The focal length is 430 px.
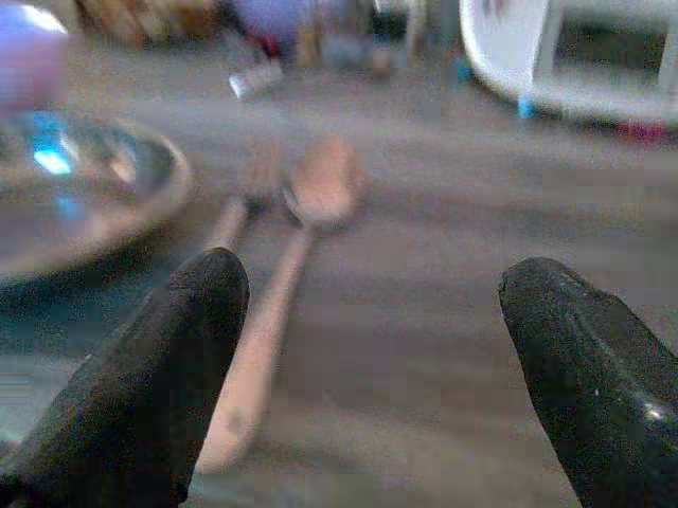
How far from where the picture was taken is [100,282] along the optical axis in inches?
6.90

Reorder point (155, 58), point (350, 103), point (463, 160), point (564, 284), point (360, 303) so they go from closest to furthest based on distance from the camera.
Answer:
point (564, 284)
point (360, 303)
point (463, 160)
point (350, 103)
point (155, 58)

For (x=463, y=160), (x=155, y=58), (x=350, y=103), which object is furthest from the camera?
(x=155, y=58)

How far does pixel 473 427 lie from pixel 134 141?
0.211 meters

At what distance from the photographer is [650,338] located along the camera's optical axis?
0.067 m

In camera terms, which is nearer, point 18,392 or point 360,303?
point 18,392

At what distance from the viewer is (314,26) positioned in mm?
524

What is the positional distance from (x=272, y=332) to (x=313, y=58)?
395 millimetres

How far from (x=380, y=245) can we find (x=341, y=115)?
174 millimetres

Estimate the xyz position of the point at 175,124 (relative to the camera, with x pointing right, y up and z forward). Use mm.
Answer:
(-120, 90, 312)

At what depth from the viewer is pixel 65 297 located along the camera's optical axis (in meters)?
0.167

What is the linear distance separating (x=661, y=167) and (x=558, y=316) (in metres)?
0.315

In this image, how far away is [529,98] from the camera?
404 millimetres

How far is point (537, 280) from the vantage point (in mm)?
87

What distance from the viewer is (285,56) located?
473mm

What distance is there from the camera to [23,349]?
0.488 feet

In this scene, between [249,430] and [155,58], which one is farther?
[155,58]

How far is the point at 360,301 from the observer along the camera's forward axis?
18.0cm

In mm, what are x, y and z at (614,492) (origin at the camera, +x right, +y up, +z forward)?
(40, -36, 62)

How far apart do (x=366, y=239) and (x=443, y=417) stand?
0.097 meters

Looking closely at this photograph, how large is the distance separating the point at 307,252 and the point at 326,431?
8.9cm

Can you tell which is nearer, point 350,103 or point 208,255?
point 208,255

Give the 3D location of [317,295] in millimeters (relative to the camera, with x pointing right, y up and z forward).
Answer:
(-9, -20, 180)
